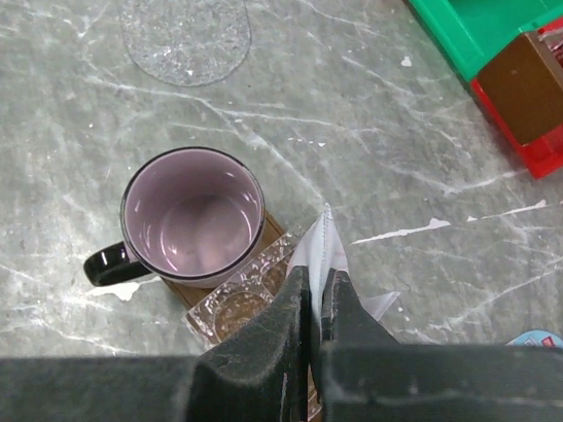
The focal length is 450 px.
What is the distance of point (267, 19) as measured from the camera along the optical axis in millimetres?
467

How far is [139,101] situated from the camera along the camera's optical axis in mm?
436

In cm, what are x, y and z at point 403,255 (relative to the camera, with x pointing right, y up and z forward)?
(11.6, -4.2, 40.9)

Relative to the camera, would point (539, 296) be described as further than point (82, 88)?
No

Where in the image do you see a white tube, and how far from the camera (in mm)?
(324, 246), 134 mm

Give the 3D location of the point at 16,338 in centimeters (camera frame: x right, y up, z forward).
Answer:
(-20.7, -10.1, 37.8)

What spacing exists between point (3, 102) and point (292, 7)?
0.932 feet

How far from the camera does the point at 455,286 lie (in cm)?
40.4

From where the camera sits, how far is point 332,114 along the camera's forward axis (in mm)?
443

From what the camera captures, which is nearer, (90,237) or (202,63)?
(90,237)

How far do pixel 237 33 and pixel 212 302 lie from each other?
0.953 feet

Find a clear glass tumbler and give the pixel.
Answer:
(242, 300)

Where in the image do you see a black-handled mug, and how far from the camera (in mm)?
(194,216), 374 mm

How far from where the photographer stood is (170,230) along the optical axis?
370 mm

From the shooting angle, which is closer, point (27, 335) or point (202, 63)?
point (27, 335)

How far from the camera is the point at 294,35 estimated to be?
46.4 cm

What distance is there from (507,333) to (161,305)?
315mm

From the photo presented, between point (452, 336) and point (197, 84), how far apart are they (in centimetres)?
33.6

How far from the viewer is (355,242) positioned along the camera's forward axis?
410 millimetres

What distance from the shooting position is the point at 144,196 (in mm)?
313
